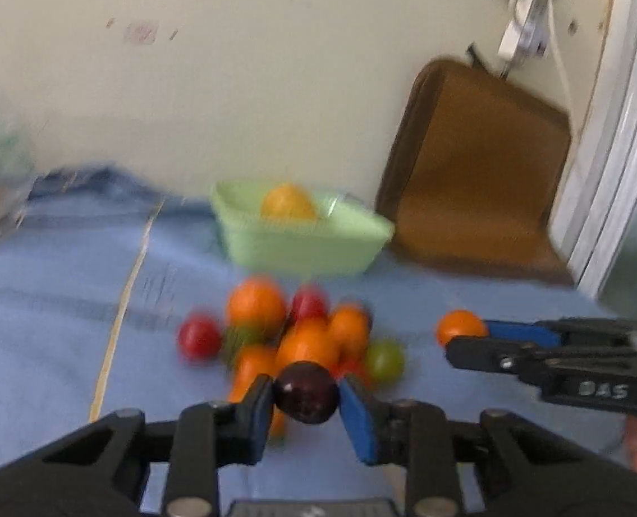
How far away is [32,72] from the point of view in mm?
365

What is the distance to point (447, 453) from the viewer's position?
2.94 inches

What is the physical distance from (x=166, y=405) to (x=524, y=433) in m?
0.184

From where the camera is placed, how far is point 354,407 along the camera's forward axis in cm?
12.0

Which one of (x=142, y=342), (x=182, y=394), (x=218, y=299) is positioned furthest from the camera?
(x=218, y=299)

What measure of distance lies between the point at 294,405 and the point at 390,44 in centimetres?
49.6

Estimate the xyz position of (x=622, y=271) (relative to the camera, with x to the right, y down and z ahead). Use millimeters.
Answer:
(535, 12, 594)

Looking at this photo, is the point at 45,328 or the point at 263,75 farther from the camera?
the point at 263,75

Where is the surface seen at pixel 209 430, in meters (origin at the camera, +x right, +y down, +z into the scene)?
(-0.025, 0.038, 0.086)

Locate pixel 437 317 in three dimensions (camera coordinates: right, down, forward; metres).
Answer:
(0.111, 0.054, 0.377)

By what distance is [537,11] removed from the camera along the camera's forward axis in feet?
1.554

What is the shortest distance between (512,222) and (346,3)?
44.4cm

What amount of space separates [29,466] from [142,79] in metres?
0.462

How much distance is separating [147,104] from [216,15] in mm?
130

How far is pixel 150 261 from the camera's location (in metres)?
0.348

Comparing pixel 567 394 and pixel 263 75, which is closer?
pixel 567 394

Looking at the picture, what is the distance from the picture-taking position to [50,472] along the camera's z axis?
0.188 ft

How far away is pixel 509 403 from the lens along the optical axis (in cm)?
27.5

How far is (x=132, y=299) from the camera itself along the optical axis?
289mm

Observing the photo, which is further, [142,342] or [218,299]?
[218,299]

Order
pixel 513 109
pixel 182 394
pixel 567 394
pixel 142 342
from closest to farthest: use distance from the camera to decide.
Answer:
pixel 567 394 → pixel 182 394 → pixel 142 342 → pixel 513 109

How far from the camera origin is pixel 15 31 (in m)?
0.332

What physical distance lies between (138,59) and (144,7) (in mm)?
63
